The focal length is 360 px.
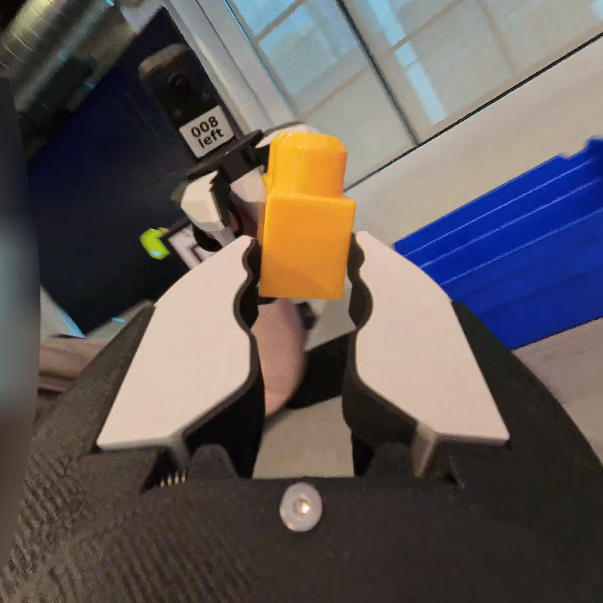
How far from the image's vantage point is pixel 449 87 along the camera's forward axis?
2.388 metres

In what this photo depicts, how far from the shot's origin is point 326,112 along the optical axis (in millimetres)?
2674

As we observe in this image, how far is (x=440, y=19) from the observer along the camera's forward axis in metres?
2.219

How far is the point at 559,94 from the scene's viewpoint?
2.189m

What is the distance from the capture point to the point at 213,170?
0.859 feet

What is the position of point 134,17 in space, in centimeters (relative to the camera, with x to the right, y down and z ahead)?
(-120.8, -205.9, 235.9)

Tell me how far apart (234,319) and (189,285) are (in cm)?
2.0

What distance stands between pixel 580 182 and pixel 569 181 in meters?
0.012

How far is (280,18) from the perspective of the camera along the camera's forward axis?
2.457 metres

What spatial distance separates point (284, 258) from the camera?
12.6 centimetres

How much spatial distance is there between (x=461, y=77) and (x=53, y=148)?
2592 mm

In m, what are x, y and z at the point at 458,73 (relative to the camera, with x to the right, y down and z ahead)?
(1.119, -1.638, 2.339)

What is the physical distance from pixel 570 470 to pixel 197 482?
6.0 centimetres

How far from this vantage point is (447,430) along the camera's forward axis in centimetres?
6.7

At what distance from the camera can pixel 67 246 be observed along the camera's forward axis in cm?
194.7

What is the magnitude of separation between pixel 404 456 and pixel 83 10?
3187 mm

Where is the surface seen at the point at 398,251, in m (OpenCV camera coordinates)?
(0.149, -0.081, 0.535)
